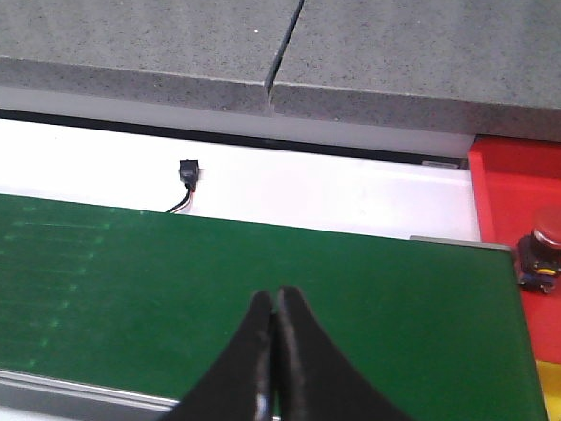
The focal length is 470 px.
Need depth of the spot at pixel (340, 152) from the camera.
1. 1.426 metres
2. 0.892 metres
3. 0.349 metres
4. 0.558 metres
4

How far is the spot at pixel (321, 244) to the spot at pixel (490, 145)?
1. 0.125 metres
2. 0.247 metres
2

distance camera the spot at pixel (326, 25)
1. 0.563 metres
2. 1.082 metres
1

Please tell me the depth of the spot at pixel (321, 244) as seen from the camera.
1. 0.790 metres
2. 0.370 metres
2

What's the depth of the spot at pixel (288, 250) in this frame?
1. 0.227 metres
2. 0.366 metres
3. 0.590 metres
4. 0.140 metres
2

How far apart are the spot at pixel (380, 323) and the spot at pixel (340, 152) in real space, point to point?
1. 0.274 metres
2. 0.166 metres
1

In this image, which is closer: the spot at pixel (380, 323) or the spot at pixel (528, 100)?
1. the spot at pixel (380, 323)
2. the spot at pixel (528, 100)
1

